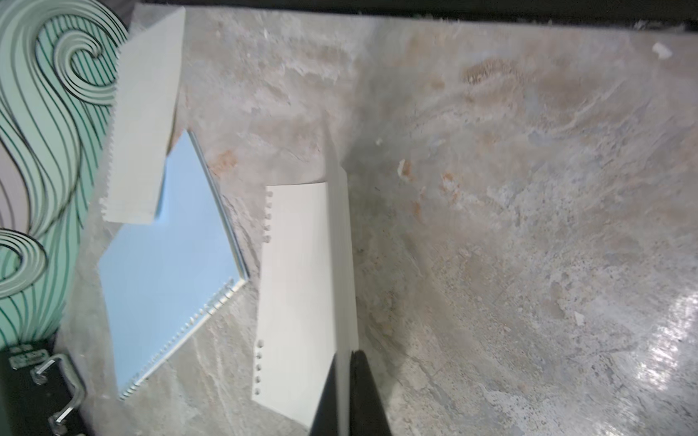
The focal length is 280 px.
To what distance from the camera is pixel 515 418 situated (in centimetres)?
16.0

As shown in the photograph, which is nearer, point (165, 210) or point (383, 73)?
point (383, 73)

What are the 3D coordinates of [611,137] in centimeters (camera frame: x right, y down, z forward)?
(13.6, -3.9, 14.7)

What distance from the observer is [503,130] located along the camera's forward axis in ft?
0.558

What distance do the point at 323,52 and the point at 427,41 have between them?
90mm

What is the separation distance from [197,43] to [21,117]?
1.014ft

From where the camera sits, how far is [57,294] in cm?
49.4

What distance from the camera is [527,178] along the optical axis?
16.3 centimetres

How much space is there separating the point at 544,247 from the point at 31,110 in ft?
2.111

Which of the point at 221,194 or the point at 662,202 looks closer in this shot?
the point at 662,202

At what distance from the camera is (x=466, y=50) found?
0.598ft

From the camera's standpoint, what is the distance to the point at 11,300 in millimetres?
457

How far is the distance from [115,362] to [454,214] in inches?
17.43

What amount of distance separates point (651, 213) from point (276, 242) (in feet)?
0.777

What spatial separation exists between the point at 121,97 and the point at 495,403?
555mm

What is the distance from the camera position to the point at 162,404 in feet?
1.013

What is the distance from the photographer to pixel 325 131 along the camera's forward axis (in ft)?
0.753

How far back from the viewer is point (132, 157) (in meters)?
0.374

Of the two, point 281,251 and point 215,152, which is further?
point 215,152

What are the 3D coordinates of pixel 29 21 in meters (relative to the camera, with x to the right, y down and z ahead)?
(-0.436, -0.251, 0.366)

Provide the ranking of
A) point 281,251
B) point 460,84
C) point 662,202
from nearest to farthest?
1. point 662,202
2. point 460,84
3. point 281,251

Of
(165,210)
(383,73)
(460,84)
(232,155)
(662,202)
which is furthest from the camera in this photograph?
(165,210)

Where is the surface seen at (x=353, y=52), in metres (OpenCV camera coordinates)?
(0.003, -0.125, 0.222)
